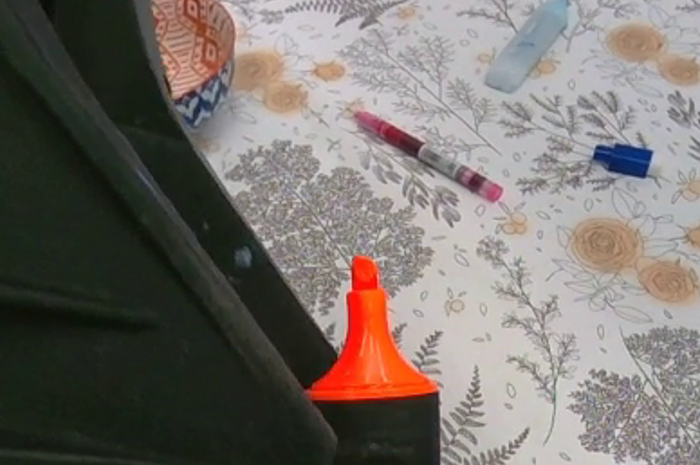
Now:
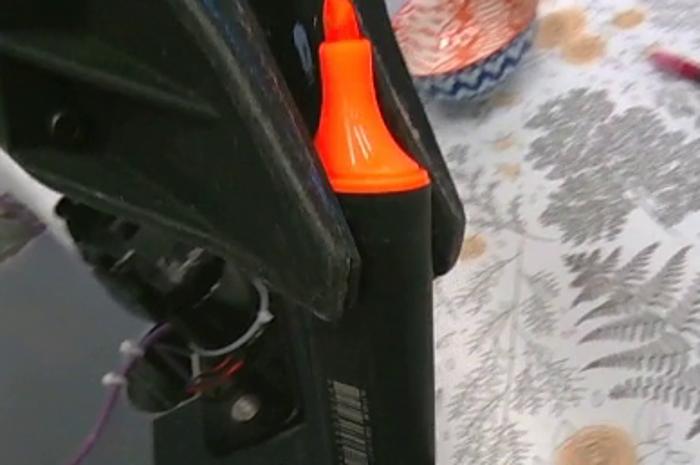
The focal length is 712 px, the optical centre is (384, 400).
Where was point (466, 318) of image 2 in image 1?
hidden
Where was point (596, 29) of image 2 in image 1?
[296, 77]
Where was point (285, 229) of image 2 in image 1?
moved
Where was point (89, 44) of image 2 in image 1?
moved
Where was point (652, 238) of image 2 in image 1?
hidden
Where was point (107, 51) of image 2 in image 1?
moved
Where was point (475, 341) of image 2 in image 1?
hidden
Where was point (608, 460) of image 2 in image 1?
out of view
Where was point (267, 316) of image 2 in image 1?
out of view
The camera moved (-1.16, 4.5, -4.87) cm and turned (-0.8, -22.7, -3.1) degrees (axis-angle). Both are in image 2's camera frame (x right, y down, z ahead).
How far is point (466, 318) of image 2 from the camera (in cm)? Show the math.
Match in image 1: hidden, so can't triangulate
Depth ≈ 43.2 cm
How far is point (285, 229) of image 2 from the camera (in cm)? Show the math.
Match in image 1: it moved, so can't triangulate
Depth ≈ 11.1 cm
